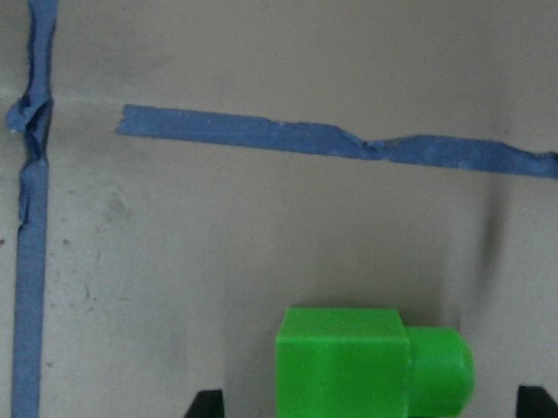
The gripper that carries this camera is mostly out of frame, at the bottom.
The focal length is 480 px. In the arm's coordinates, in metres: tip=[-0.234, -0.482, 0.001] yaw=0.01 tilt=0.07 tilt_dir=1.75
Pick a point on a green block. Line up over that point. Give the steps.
Green block: pixel (358, 373)
Going straight down, the gripper lands at: (367, 400)
Offset right in the picture ≈ -0.004 m
Offset up in the picture ≈ 0.019 m
Picture right, in the arm's axes = (cos(yaw), sin(yaw)) = (cos(0.01), sin(0.01)) = (1.000, 0.010)
Picture up, in the arm's axes = (-sin(yaw), cos(yaw)) = (-0.010, 1.000)
Move = offset right · picture right + offset up · picture up = -0.004 · (1.000, 0.010) + 0.019 · (-0.010, 1.000) = (-0.004, 0.019) m
Goal = tip + move = (-0.234, -0.482) + (-0.004, 0.019) = (-0.238, -0.463) m
Length of the move = √((-0.004)² + 0.019²) = 0.019 m
Lined up before the move (within 0.02 m)? 0.019 < 0.02, so yes
